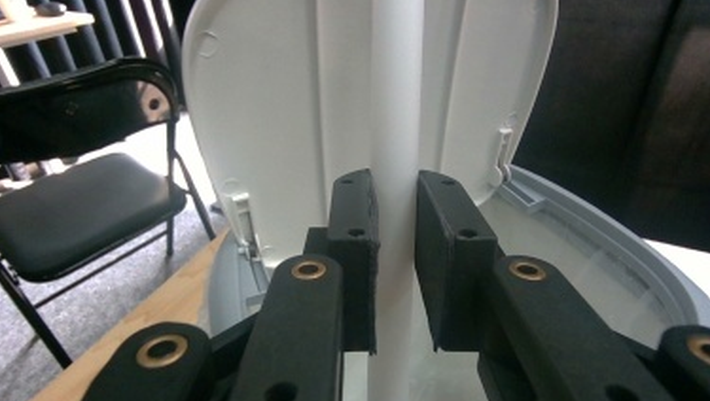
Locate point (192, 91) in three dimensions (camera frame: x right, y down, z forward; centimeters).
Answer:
(-5.7, -3.8, 14.2)

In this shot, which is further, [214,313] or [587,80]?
[587,80]

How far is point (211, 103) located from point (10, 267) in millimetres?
921

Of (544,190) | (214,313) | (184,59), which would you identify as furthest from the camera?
(544,190)

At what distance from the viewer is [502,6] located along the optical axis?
0.588ft

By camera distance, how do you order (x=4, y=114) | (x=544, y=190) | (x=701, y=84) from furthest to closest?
(x=701, y=84) → (x=4, y=114) → (x=544, y=190)

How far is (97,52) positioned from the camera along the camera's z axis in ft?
5.978

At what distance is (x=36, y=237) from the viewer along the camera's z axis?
821 millimetres

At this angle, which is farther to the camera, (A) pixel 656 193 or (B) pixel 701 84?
(A) pixel 656 193

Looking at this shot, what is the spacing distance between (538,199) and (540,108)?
0.994m

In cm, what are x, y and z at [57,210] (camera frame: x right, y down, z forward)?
(-65.3, 2.3, 89.3)

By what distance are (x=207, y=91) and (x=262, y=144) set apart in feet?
0.102

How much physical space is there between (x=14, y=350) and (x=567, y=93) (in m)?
1.620

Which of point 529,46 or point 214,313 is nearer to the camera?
point 214,313

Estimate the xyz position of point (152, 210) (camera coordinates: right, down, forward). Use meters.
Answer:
(-0.453, 0.023, 0.913)

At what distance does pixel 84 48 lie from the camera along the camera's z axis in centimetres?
176.6

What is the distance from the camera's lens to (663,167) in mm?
1055

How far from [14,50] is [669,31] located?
2113 mm

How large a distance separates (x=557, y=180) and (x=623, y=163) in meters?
0.168

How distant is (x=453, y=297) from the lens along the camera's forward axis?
0.260 feet

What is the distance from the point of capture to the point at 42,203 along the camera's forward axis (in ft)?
3.000

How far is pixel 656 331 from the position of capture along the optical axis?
17.8cm

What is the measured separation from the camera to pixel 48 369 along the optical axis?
105.7 cm
